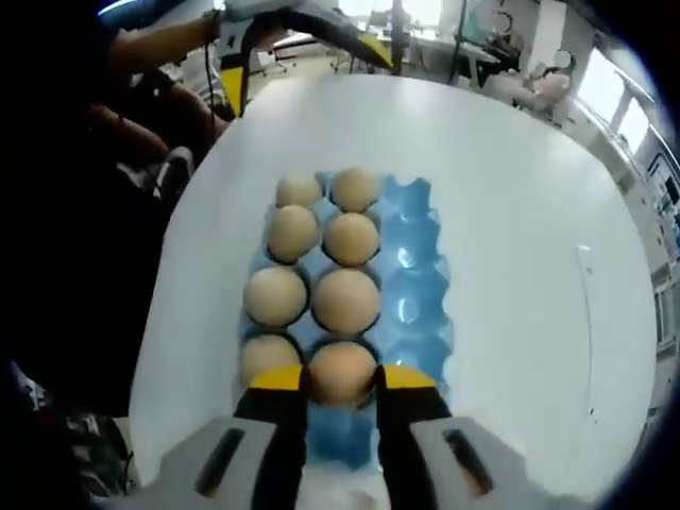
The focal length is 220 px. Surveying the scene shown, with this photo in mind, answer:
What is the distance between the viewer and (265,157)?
26.2 centimetres

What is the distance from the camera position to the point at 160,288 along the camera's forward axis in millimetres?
190

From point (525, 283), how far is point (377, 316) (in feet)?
0.549

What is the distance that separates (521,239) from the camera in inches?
7.53

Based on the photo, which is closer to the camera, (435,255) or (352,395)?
(352,395)

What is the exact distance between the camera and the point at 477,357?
14.7cm

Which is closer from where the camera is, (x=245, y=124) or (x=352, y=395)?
(x=352, y=395)

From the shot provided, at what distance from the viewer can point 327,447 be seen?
10.7 centimetres

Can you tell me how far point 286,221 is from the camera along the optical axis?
0.150m

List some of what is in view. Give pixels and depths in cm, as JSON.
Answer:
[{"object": "egg", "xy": [340, 372], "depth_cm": 10.2}]

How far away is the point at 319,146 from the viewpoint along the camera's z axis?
10.38 inches

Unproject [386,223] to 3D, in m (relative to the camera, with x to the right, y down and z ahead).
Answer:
(0.033, -0.029, 0.167)

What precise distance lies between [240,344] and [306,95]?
0.445 metres

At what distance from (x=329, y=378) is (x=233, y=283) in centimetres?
13.4

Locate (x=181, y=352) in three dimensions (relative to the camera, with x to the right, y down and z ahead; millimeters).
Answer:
(-154, 86, 159)

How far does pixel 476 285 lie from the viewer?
0.571 feet

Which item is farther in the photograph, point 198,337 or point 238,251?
point 238,251

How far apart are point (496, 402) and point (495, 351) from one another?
4.7 centimetres
